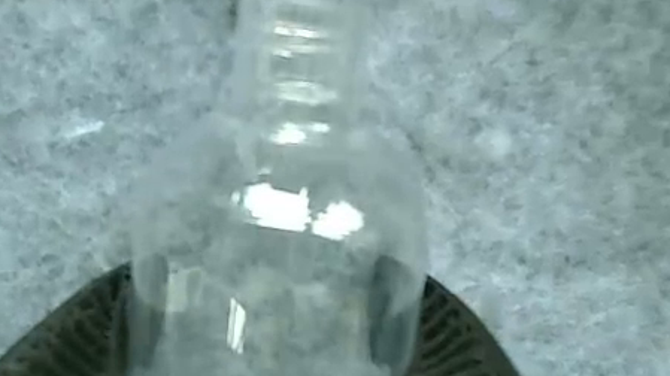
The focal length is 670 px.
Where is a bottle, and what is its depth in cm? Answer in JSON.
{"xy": [279, 248], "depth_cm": 10.7}
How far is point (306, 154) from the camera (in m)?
0.107
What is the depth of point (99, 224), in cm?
11.8
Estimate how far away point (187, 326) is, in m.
0.107
